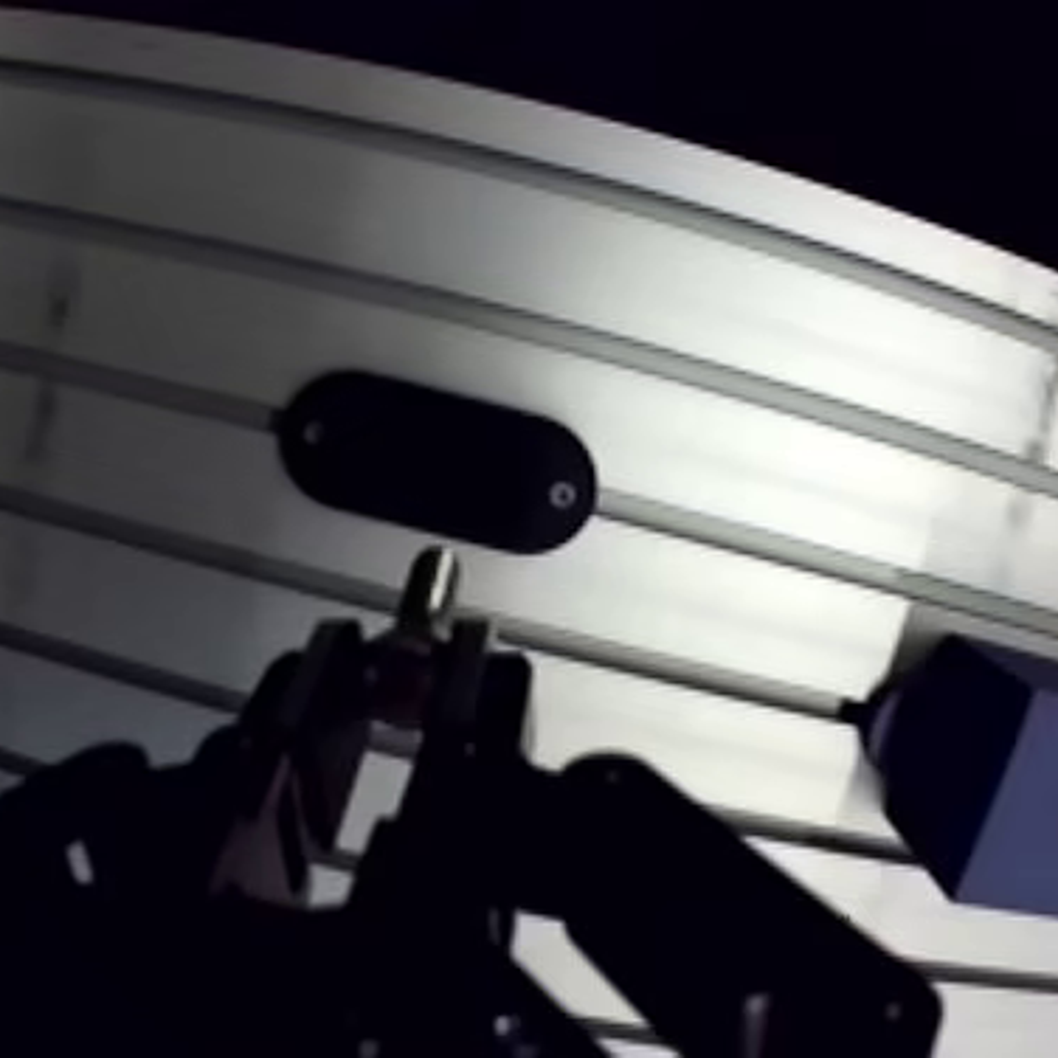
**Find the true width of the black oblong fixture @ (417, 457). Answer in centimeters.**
It measures about 4.3 centimeters.

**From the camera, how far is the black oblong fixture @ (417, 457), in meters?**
Close to 0.338 meters.

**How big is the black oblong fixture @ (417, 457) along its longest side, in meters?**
close to 0.105 meters

